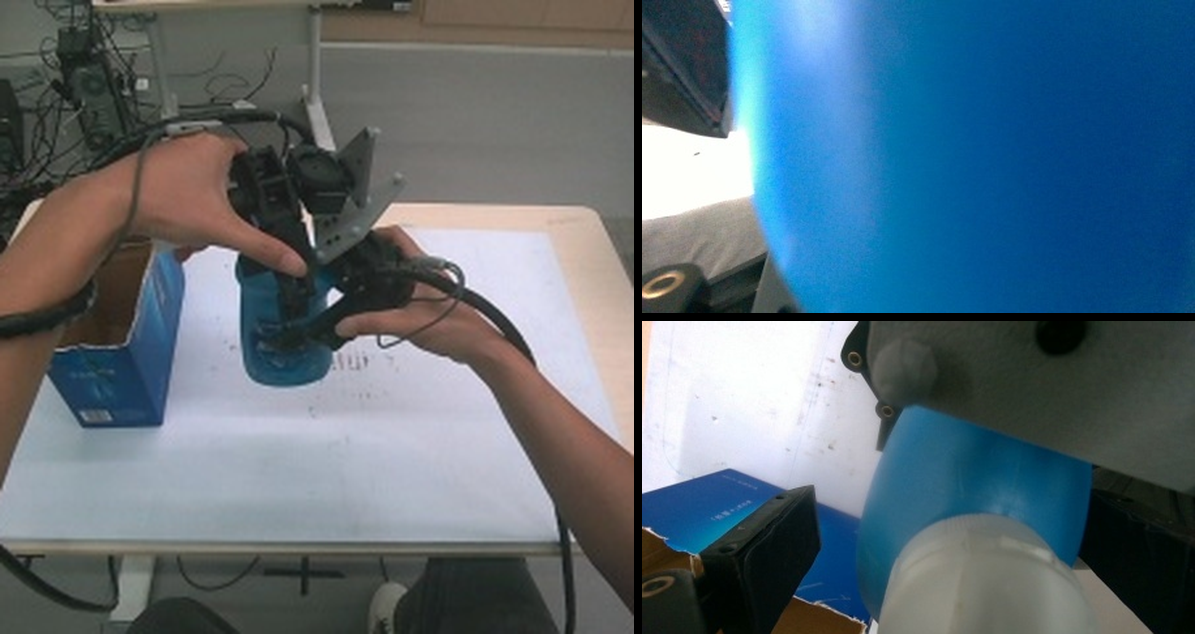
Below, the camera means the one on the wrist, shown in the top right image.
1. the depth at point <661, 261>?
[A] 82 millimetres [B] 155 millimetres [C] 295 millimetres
C
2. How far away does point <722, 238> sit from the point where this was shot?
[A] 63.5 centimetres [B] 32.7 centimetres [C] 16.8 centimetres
B
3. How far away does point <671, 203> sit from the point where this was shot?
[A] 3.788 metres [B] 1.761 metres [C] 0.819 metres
C
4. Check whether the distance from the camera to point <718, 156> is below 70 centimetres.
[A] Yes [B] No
B
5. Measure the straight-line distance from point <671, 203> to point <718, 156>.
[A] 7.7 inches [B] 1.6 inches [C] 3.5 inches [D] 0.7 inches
A
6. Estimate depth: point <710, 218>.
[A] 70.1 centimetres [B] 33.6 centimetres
B
